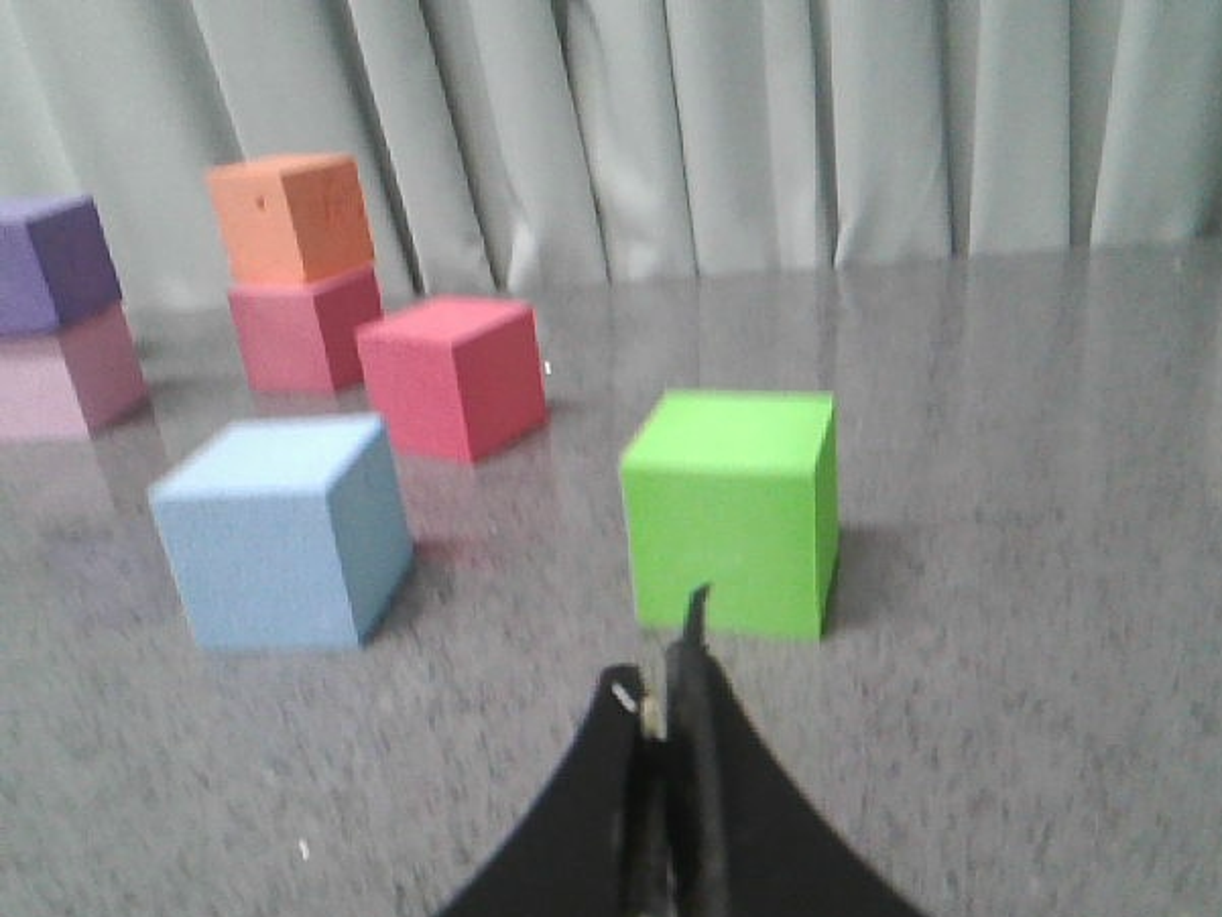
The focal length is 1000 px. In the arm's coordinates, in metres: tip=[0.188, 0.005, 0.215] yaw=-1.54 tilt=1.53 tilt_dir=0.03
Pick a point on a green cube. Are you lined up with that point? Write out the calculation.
Green cube: at (728, 472)
Going straight down, the gripper lands: below the image
Offset right in the image ≈ 0.016 m
Offset up in the image ≈ 0.186 m
Image right, in the arm's axes = (cos(yaw), sin(yaw)) = (cos(-1.54), sin(-1.54)) = (0.031, -1.000)
Image up, in the arm's axes = (-sin(yaw), cos(yaw)) = (1.000, 0.031)
Move = offset right × image right + offset up × image up = 0.016 × (0.031, -1.000) + 0.186 × (1.000, 0.031) = (0.186, -0.010) m
New position = tip + move = (0.188, 0.005) + (0.186, -0.010) = (0.374, -0.005) m
Distance to move = √(0.186² + (-0.010)²) = 0.186 m
Lined up (within 0.02 m)? 0.186 ≥ 0.02, so no
